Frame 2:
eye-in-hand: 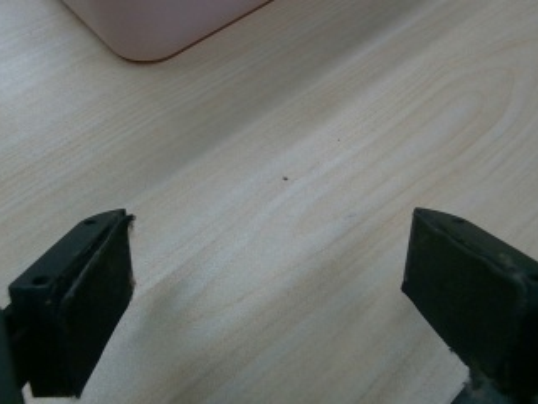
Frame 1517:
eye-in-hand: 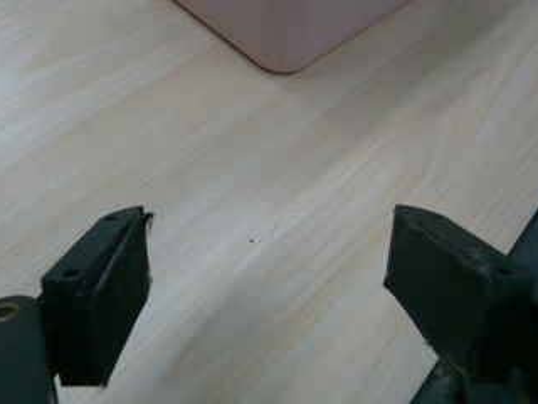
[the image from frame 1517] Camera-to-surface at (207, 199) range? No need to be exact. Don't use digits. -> one hundred sixty-five millimetres
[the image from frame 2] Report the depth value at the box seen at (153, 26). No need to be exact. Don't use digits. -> one hundred forty-two millimetres
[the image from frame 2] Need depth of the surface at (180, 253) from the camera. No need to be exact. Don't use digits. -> one hundred twenty-one millimetres
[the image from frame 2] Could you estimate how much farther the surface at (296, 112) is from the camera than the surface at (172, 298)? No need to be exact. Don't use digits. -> forty millimetres
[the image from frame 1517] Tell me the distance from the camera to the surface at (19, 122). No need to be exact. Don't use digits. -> one hundred seventy-four millimetres
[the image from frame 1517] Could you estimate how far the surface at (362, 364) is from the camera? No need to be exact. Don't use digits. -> one hundred thirty-nine millimetres
